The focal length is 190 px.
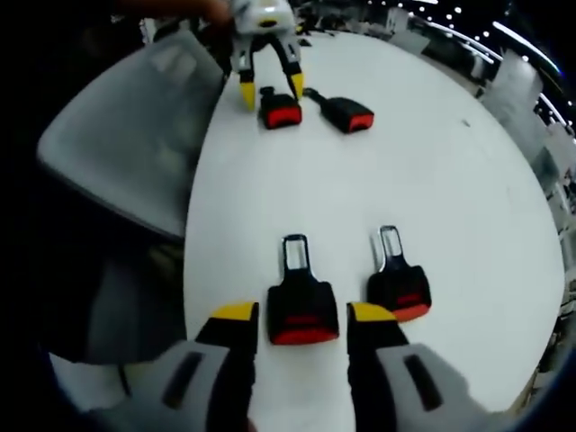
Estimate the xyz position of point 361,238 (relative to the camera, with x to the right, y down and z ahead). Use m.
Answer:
(0.061, 0.017, 0.167)

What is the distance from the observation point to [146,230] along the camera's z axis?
0.144 meters

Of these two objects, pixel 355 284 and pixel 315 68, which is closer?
pixel 355 284

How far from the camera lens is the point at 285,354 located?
0.123m

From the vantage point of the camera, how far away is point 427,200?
186mm

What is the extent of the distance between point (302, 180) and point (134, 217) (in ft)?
0.567

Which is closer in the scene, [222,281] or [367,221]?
[222,281]

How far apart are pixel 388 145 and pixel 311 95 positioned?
16.0cm

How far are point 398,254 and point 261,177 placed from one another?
6.16 inches

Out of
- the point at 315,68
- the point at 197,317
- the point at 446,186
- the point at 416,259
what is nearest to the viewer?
the point at 197,317

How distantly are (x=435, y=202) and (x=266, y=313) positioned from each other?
0.725ft

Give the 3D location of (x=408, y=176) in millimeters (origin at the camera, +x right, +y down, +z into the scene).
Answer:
(141, -54, 201)

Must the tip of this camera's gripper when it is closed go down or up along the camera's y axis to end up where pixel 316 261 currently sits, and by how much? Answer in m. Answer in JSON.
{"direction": "up", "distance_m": 0.027}

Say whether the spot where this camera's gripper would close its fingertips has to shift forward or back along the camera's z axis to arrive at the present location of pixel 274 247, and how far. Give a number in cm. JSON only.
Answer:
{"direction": "forward", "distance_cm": 3.9}

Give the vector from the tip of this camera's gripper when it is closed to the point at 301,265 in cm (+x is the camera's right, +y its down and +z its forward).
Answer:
(0.2, -2.5, 3.0)

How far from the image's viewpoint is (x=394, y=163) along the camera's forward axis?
21.1 centimetres

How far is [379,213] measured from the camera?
178mm

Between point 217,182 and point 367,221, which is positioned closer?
point 367,221

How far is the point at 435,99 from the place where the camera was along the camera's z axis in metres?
0.345

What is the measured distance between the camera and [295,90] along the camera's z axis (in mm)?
238

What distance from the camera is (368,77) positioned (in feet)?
1.174

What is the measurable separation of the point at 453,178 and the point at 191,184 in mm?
373

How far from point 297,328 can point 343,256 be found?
0.075m

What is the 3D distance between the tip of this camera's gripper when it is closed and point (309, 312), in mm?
12

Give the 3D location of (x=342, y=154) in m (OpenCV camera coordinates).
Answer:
(0.058, -0.080, 0.215)

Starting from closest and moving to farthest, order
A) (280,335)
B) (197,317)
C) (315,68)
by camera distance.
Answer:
(280,335) < (197,317) < (315,68)

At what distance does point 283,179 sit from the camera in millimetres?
197
